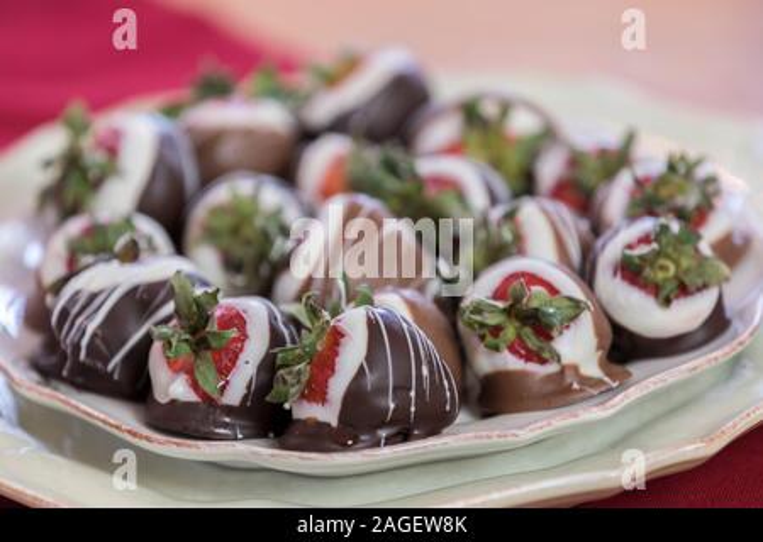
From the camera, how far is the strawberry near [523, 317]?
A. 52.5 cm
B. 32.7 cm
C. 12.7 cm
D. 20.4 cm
A. 52.5 cm
